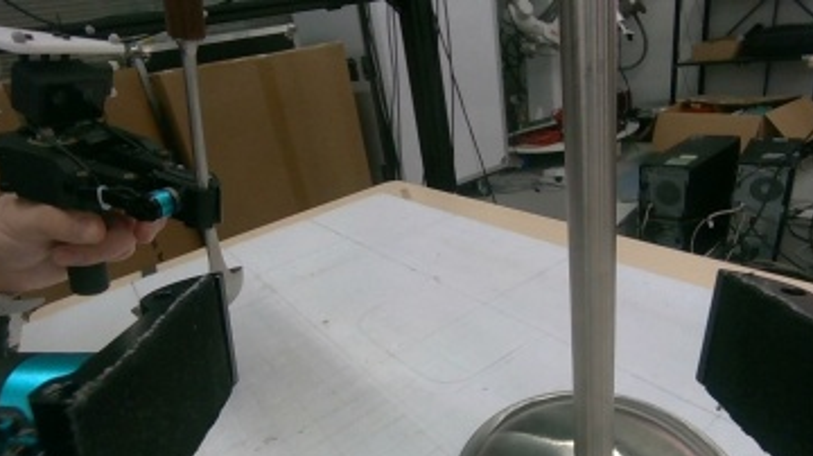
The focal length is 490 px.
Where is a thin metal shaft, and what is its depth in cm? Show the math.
Location: (590, 120)
Endpoints: (570, 239), (615, 239)
Apparent size = 615 - 570 = 45 px
Real size ~ 1.7 cm
Depth = focal length * real size / apparent size = 490 * 1.7 / 45 = 18.5 cm
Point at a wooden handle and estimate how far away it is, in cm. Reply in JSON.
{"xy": [181, 28], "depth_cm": 26.5}
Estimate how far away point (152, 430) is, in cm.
6.1
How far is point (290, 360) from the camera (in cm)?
41.1
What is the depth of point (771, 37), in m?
2.70
